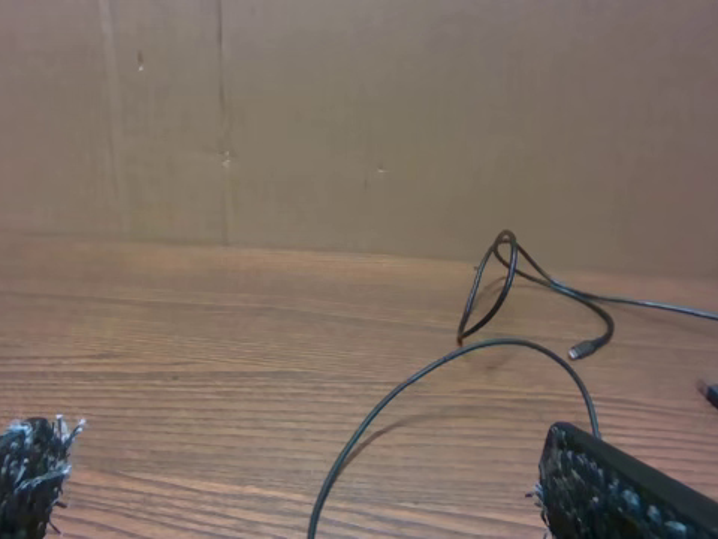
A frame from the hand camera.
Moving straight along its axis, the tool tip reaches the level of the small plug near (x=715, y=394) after 23.3cm.
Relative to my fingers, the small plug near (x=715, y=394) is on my right.
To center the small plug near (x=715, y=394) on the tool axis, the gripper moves 32.0cm to the right and 17.7cm down.
